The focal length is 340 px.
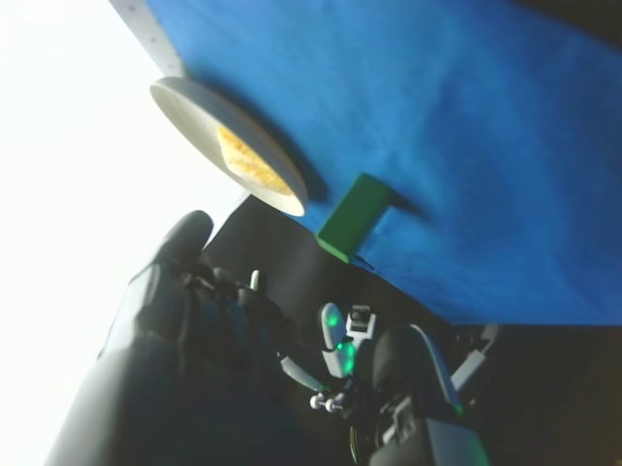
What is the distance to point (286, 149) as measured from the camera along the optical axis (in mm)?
220

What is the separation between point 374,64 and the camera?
0.10m

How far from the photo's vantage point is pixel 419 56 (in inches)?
3.48

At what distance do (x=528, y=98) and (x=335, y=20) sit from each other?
57 mm

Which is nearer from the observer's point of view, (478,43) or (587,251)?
(478,43)

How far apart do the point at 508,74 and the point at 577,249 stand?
8.2 centimetres

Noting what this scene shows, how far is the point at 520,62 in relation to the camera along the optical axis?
74mm

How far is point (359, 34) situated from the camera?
9.4cm

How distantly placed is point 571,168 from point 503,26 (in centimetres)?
4.6

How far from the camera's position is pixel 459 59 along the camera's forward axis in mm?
82

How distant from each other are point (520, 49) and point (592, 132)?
28 millimetres

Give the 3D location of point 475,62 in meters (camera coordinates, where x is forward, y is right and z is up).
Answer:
(0.080, 0.039, 0.050)

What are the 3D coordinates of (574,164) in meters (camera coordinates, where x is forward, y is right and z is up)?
(0.090, 0.071, 0.028)

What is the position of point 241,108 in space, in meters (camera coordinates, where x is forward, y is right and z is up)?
(0.197, -0.046, 0.092)

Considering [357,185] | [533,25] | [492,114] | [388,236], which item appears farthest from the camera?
[388,236]

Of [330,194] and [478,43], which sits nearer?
[478,43]

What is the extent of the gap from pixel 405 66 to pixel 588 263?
0.10 meters

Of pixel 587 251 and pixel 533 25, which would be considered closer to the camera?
pixel 533 25

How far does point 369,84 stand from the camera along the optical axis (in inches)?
4.39

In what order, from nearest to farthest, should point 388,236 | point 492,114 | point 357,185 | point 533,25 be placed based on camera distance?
point 533,25 < point 492,114 < point 357,185 < point 388,236

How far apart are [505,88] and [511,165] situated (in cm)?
3.0

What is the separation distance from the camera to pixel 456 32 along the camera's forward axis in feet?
0.25

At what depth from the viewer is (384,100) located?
0.12 meters
